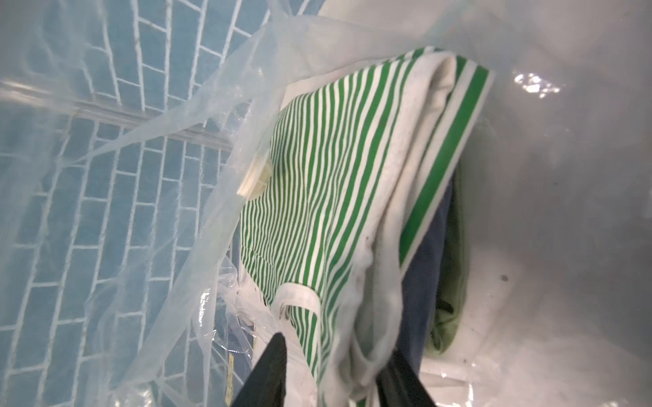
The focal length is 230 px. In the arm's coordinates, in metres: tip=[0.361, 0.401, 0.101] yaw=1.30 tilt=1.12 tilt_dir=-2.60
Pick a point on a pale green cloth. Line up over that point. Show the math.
Pale green cloth: pixel (451, 282)
Spot straight below the gripper: (430, 317)
Offset right in the picture ~ 0.011 m
Offset up in the picture ~ 0.020 m
Picture right, in the arm's axes = (cos(yaw), sin(yaw)) = (cos(1.30), sin(1.30)) = (0.267, 0.964)
Picture up, in the arm's axes = (-sin(yaw), cos(yaw)) = (-0.964, 0.267)
Move = offset right * picture right + offset up * picture up = 0.011 * (0.267, 0.964) + 0.020 * (-0.964, 0.267) = (-0.016, 0.016) m
Target = tip + move = (0.361, 0.401) + (-0.016, 0.016) = (0.345, 0.417) m
Distance to move = sqrt((-0.016)**2 + 0.016**2) = 0.023 m
Already lined up (within 0.02 m)? 0.023 >= 0.02, so no
